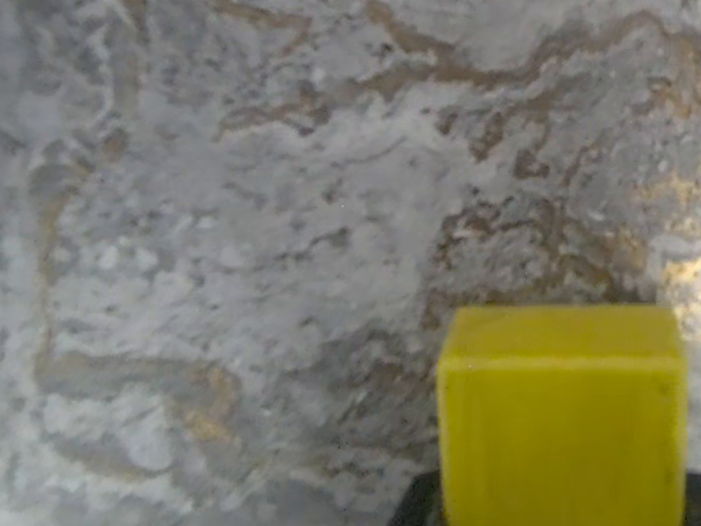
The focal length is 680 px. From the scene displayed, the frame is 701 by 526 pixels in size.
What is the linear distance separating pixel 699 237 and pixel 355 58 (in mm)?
49

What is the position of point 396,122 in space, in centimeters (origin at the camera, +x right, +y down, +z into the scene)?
(0.6, -1.6, 8.5)

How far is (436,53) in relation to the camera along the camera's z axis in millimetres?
81

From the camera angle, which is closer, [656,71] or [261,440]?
[656,71]

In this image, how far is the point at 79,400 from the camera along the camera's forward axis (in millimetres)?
108

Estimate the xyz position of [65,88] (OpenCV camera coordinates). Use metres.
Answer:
(-0.032, -0.020, 0.093)

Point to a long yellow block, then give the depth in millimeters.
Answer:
(563, 398), 76 millimeters

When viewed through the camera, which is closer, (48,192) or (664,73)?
(664,73)

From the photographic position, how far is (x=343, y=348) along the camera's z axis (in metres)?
0.097

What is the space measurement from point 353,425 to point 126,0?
0.057 metres

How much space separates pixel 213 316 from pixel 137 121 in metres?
0.025

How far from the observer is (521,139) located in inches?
3.22

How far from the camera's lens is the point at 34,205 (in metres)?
0.099

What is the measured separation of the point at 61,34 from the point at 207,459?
2.13 inches

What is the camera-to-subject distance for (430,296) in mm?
92

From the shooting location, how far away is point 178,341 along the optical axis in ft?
0.334

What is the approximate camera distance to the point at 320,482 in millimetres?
106

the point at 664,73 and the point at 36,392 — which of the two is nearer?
the point at 664,73
